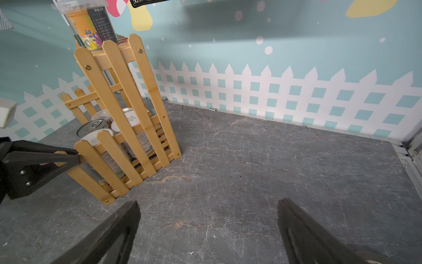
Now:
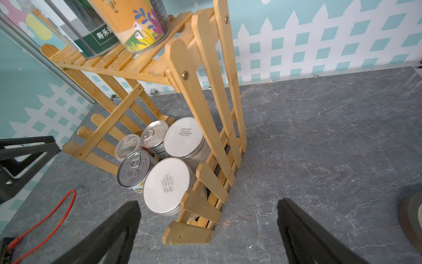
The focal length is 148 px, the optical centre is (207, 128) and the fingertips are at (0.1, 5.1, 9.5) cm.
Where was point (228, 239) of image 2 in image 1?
[175, 239]
